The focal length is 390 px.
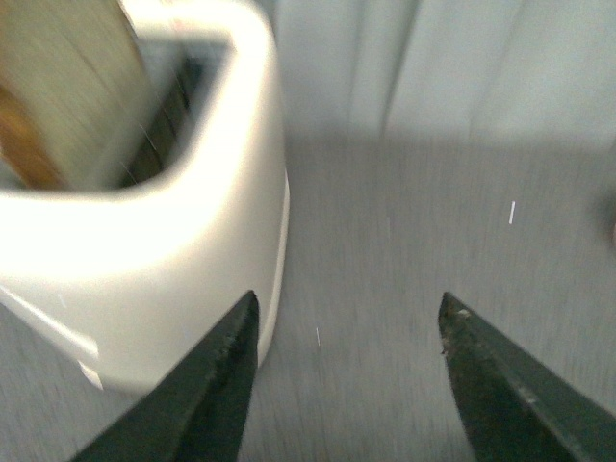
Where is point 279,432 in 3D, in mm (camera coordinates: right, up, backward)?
(-18, -124, -242)

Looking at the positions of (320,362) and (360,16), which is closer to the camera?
(320,362)

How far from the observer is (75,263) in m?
0.134

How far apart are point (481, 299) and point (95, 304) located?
0.277 metres

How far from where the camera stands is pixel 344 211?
36.7 centimetres

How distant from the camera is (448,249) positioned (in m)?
0.343

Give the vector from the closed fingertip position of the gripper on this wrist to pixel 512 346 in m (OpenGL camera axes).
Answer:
(0.032, -0.004, 0.023)

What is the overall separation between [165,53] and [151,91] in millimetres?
30

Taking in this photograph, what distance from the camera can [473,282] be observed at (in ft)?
1.055

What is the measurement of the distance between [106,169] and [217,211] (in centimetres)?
6.2

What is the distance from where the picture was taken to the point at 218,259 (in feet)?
0.502

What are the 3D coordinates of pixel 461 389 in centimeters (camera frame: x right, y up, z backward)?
(3.5, -3.5, -8.7)

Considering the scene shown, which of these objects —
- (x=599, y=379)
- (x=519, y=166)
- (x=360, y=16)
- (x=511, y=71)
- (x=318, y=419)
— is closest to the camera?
(x=318, y=419)

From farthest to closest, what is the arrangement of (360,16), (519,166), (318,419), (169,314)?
(519,166) > (360,16) > (318,419) > (169,314)

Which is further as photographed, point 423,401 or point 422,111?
point 422,111

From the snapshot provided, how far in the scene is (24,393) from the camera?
0.250m

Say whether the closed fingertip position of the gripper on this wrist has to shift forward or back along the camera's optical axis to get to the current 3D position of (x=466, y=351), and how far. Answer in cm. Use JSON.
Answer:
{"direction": "back", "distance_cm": 1.7}

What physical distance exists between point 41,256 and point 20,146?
3.9 cm

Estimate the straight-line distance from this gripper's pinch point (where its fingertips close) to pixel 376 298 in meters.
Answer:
0.212

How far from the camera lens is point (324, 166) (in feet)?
1.328

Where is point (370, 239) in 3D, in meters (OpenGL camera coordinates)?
(0.056, -0.002, -0.347)

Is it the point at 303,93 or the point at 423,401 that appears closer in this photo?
the point at 423,401

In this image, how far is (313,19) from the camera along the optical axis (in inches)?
13.40

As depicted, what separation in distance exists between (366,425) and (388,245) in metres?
0.153

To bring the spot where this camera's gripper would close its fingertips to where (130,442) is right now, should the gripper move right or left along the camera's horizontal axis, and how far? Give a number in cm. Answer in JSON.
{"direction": "left", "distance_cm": 3.6}

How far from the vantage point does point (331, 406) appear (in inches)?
9.99

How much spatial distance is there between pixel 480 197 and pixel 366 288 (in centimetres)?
16.9
